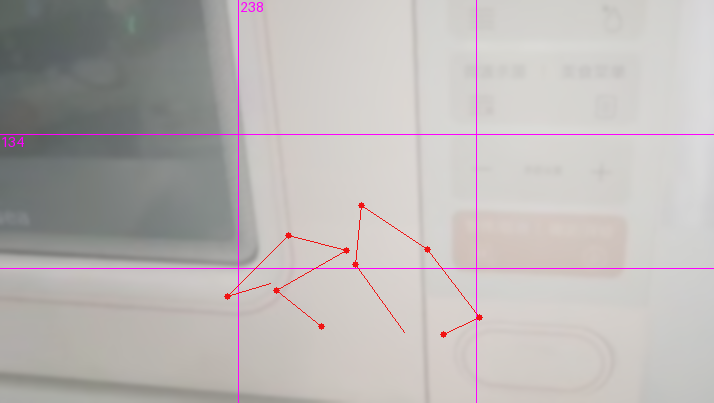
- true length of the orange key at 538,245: 2.3 inches
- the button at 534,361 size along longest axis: 2.2 inches
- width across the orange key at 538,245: 0.9 inches
